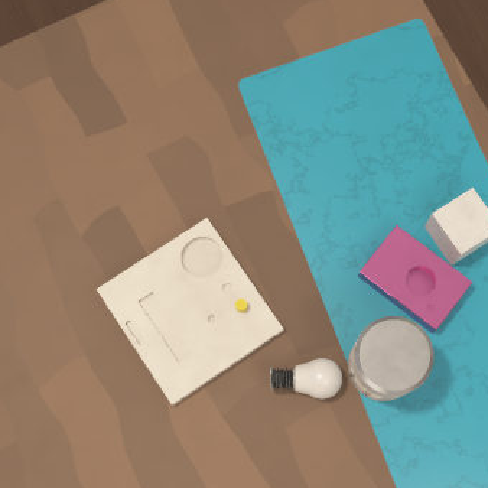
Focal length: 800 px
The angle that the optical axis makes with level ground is 75°.
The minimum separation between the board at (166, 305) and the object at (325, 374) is 2.7 cm.
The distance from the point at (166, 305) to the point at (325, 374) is 18.4 cm.
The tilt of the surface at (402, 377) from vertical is 90°.
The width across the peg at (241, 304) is 1.2 cm.
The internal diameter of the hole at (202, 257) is 4.5 cm.
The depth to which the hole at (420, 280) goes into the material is 1.8 cm.
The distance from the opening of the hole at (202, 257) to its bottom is 0.8 cm.
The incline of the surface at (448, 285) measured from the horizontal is 0°.
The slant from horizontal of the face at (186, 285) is 1°.
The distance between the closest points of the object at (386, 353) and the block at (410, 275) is 2.4 cm.
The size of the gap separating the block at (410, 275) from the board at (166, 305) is 9.9 cm.
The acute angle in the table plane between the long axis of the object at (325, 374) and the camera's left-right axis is 1°.
